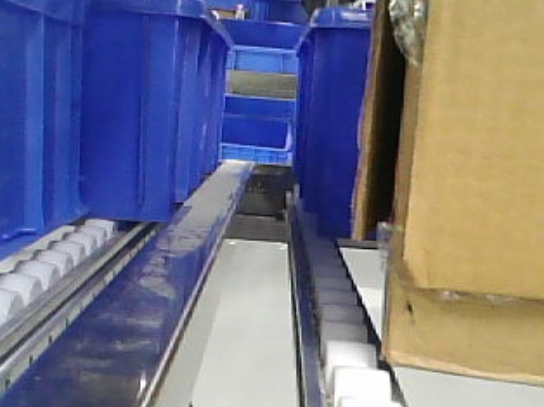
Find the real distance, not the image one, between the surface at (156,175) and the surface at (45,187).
13.9 centimetres
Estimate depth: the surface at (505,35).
31.5 centimetres
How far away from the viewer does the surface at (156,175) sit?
67.6 centimetres
